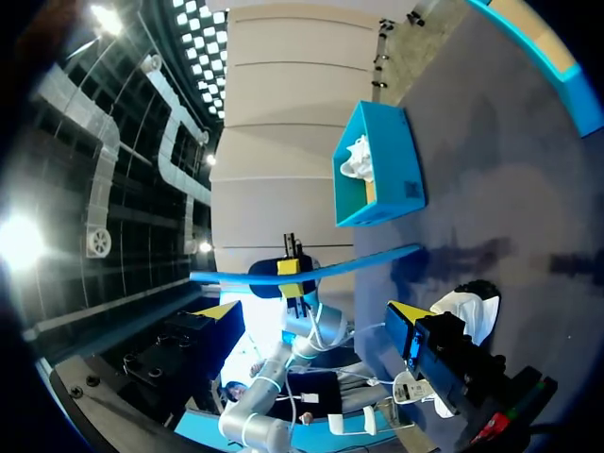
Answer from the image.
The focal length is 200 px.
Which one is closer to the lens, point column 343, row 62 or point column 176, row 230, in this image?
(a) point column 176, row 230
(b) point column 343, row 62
(b)
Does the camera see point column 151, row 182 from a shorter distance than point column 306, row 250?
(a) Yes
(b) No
(b)
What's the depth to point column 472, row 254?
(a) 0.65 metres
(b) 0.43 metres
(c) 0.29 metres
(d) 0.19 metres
(c)
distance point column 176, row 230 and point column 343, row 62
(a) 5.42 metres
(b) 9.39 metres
(a)
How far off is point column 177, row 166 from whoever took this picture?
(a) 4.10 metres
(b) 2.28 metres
(a)
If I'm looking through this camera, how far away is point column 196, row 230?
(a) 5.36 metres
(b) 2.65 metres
(a)
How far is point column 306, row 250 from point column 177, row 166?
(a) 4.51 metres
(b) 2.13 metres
(a)
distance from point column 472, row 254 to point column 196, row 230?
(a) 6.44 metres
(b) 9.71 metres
(a)
